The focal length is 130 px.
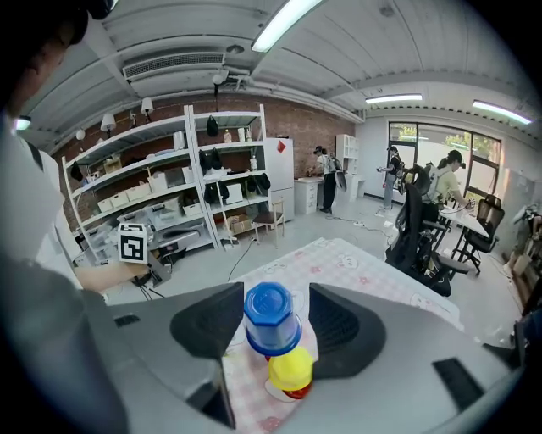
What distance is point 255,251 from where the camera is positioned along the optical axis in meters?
1.793

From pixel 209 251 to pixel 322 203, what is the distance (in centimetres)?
279.5

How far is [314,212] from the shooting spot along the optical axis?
9.421 ft

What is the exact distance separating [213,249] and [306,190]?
6.816 ft

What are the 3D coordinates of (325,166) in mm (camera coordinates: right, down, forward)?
(1084, -1138, 2447)

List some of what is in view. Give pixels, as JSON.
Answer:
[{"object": "top blue cup", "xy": [272, 318]}, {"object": "yellow cup", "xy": [290, 373]}]

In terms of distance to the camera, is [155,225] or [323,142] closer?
[155,225]

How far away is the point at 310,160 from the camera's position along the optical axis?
9.818ft

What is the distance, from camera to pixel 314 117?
259.6cm

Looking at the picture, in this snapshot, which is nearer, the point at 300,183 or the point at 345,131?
the point at 300,183

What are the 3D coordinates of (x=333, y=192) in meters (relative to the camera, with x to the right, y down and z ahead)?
(1.299, -0.618, 2.613)

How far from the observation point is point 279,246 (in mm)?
1863

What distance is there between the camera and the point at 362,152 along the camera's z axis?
343.8 cm

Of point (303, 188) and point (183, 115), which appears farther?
point (303, 188)

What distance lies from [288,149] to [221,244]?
188.5 centimetres

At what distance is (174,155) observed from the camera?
123.6 cm

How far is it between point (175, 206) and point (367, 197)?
4890mm

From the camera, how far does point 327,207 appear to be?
9.099ft
